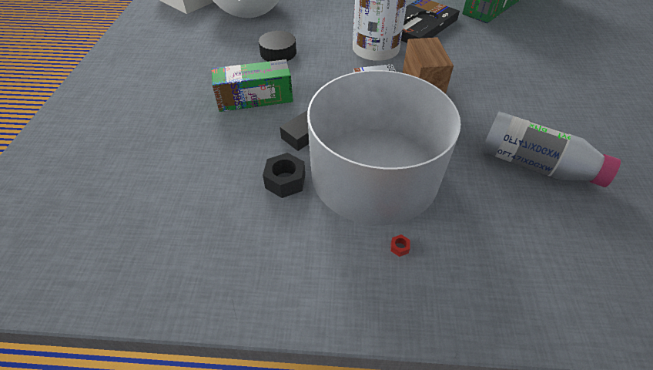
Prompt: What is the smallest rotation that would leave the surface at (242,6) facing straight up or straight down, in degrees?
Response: ~66 degrees

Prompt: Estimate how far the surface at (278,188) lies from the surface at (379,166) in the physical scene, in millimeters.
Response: ~110 millimetres

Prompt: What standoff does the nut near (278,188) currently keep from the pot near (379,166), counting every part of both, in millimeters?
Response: ~6 millimetres

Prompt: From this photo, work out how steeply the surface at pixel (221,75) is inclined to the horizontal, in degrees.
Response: ~0 degrees

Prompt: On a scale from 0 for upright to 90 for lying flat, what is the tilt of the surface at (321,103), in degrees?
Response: ~1 degree

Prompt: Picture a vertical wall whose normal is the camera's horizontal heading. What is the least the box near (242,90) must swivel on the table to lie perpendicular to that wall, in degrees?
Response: ~78 degrees

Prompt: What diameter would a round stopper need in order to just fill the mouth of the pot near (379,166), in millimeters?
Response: ~133 millimetres

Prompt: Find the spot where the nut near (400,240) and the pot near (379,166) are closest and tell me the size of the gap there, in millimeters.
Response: ~17 millimetres

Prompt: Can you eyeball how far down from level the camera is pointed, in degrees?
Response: ~50 degrees

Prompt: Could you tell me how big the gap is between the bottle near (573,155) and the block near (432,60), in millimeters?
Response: ~75 millimetres

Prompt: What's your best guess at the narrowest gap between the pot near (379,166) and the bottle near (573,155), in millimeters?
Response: ~48 millimetres

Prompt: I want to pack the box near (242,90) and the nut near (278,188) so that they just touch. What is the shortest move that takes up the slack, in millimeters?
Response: ~107 millimetres

